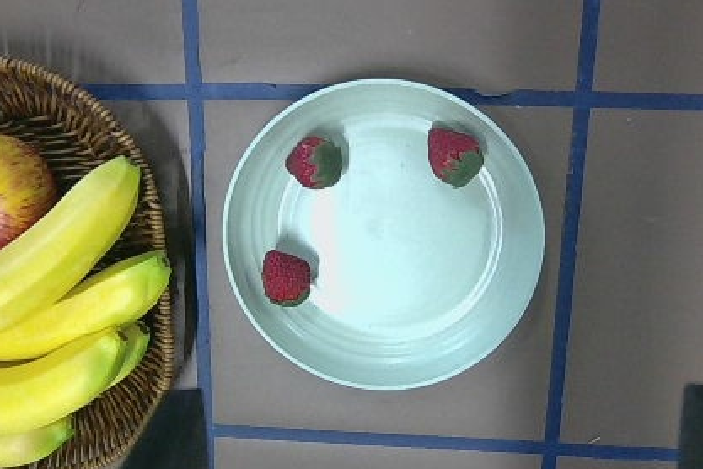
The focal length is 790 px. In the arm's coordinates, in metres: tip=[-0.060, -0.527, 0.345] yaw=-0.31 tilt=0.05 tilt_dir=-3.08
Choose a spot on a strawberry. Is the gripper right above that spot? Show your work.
Strawberry: pixel (456, 156)
Where the gripper would land: (440, 162)
Offset right in the image ≈ 0.009 m
Offset up in the image ≈ 0.004 m
Image right, in the arm's axes = (cos(yaw), sin(yaw)) = (cos(-0.31), sin(-0.31)) = (0.952, -0.305)
Image up, in the arm's axes = (-sin(yaw), cos(yaw)) = (0.305, 0.952)
Move = offset right × image right + offset up × image up = 0.009 × (0.952, -0.305) + 0.004 × (0.305, 0.952) = (0.010, 0.001) m
Goal = tip + move = (-0.060, -0.527) + (0.010, 0.001) = (-0.050, -0.526) m
Distance to move = √(0.010² + 0.001²) = 0.010 m
Lined up (within 0.02 m)? 0.010 < 0.02, so yes
